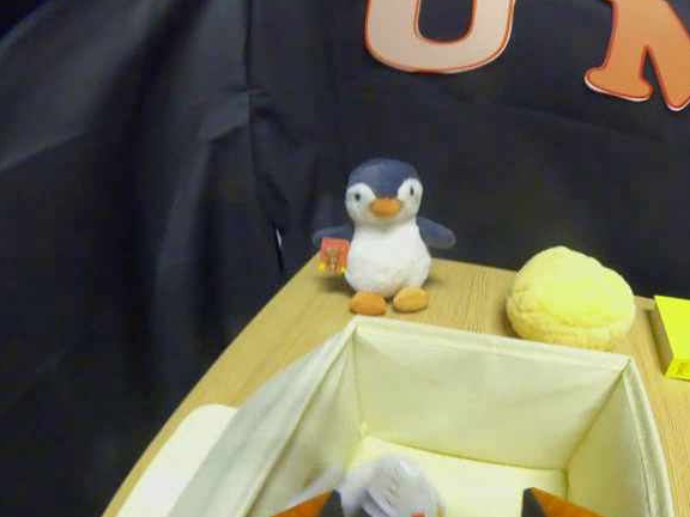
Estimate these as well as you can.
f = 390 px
The Euclidean distance from the cream storage box located at column 491, row 384 to the round yellow bun-shaped cushion located at column 570, row 298 measures 21.8cm.
The Euclidean distance from the surface at column 286, row 170 to the plush penguin located at column 386, row 235 measures 47.0cm.
The Euclidean distance from the surface at column 589, row 391 to the surface at column 544, row 137 measures 57.6cm.
The Euclidean distance from the surface at column 242, row 370 to the surface at column 333, row 137 measures 60.9cm.
The Euclidean distance from the surface at column 331, row 85 to the surface at column 519, row 160 measures 42.8cm.
The depth at the round yellow bun-shaped cushion located at column 570, row 298 is 38.1cm.
